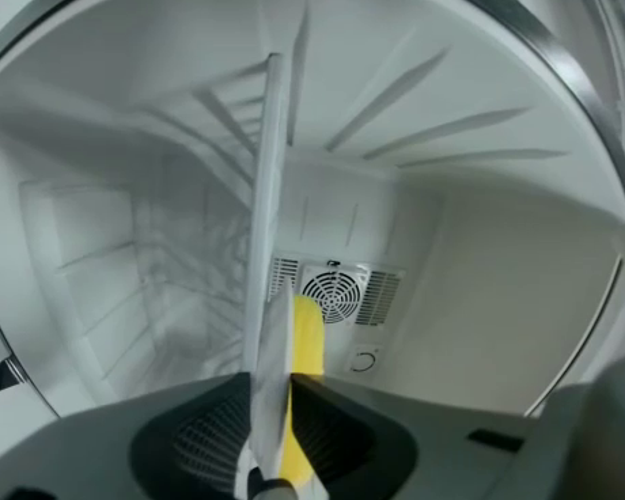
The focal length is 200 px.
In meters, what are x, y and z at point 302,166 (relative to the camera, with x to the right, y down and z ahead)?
(-0.010, -0.095, 0.228)

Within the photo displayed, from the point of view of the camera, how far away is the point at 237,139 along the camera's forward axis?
0.580ft

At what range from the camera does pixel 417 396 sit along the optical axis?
9.11 inches

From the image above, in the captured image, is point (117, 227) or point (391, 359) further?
point (391, 359)

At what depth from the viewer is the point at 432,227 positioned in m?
0.265

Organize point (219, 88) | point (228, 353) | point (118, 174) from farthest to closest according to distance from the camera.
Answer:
point (228, 353) → point (118, 174) → point (219, 88)

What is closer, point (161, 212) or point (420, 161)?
point (420, 161)

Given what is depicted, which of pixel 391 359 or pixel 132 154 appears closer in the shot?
pixel 132 154

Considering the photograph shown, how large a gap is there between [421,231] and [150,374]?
1.419ft

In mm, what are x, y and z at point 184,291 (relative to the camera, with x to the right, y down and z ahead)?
(-180, 56, 249)

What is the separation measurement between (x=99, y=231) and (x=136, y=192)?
6.5 centimetres

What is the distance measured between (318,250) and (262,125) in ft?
0.638

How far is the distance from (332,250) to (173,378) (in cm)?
31.1

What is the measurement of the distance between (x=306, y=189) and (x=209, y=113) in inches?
5.47

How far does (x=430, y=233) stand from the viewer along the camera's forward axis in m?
0.266

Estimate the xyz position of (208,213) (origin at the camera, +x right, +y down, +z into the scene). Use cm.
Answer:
(-12.3, -4.6, 22.6)

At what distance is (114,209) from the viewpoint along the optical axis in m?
0.145

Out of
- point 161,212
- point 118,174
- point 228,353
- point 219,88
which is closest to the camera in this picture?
point 219,88

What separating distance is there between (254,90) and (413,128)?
86 mm

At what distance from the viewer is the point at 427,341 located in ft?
0.822

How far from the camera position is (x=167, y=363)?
9.74 inches

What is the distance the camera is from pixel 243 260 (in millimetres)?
248

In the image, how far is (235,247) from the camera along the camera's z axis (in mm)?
242
